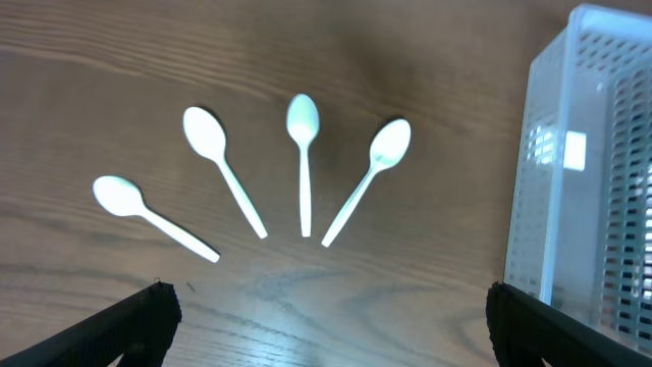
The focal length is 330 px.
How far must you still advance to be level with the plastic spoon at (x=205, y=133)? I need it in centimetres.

Estimated 29.0 centimetres.

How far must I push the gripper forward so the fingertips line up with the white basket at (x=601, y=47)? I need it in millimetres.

Close to 321 millimetres.

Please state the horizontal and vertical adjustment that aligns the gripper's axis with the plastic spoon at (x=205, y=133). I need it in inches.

Move the gripper 5.5 inches left and 1.6 inches down.

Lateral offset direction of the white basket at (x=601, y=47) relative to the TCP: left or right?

The answer is right.

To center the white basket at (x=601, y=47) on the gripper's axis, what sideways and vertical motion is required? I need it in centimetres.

To line the gripper up with the white basket at (x=601, y=47) in its own frame, it should move 30.1 centimetres right and 4.9 centimetres up.

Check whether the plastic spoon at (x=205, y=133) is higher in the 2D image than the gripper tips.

Yes.

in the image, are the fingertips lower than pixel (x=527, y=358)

No.

